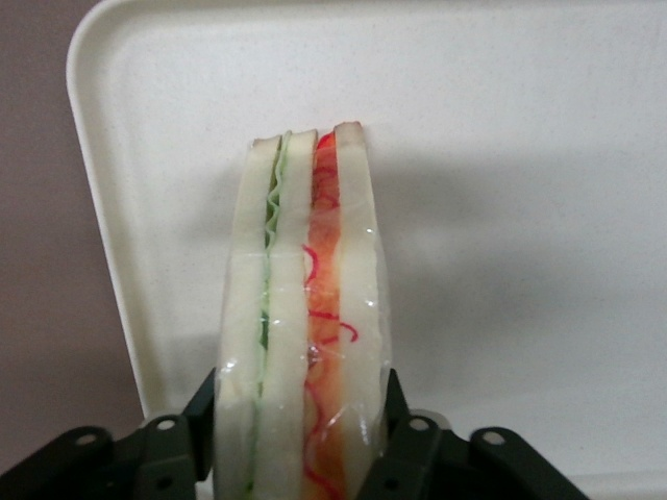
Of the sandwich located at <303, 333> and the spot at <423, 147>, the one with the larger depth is the spot at <423, 147>.
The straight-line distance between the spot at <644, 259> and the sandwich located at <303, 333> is 17 centimetres.
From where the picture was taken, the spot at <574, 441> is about 22 centimetres away.
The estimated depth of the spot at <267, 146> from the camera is 17 centimetres.
